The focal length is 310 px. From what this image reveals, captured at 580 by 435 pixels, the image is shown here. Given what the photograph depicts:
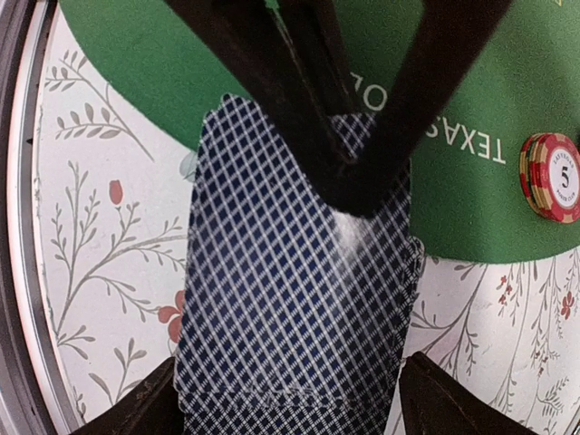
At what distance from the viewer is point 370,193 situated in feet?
0.243

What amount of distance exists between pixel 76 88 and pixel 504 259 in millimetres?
186

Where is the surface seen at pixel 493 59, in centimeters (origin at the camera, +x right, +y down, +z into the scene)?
(9.4, -7.3, 11.1)

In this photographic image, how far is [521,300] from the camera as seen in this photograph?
0.361 ft

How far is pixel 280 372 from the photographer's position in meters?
0.078

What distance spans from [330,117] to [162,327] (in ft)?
0.284

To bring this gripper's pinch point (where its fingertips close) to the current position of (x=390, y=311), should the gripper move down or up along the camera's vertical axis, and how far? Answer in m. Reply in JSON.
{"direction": "up", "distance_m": 0.026}

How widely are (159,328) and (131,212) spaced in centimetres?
4.1

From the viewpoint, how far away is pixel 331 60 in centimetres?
7.8

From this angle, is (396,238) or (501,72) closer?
(396,238)

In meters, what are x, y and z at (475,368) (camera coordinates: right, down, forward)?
(0.080, 0.066, 0.107)

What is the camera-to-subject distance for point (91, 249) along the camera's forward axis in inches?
3.65

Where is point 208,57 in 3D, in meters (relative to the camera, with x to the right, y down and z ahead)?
(-0.029, -0.056, 0.097)

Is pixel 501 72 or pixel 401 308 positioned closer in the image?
pixel 401 308

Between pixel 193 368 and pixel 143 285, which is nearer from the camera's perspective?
pixel 193 368

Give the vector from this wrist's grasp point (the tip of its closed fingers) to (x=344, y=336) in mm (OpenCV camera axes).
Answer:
(13, -19, -14)

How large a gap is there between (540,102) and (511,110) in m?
0.027

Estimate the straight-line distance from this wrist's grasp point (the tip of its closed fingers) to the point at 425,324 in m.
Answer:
0.052

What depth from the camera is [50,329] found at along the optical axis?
9.0 centimetres

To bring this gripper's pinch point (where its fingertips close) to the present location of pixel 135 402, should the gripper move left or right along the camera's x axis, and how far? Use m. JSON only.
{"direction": "left", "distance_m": 0.042}

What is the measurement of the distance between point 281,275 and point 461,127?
9.0 cm

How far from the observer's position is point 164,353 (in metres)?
0.094

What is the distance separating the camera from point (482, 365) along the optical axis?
107 mm

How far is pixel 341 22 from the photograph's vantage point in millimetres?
103

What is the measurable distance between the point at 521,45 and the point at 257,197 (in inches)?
6.25
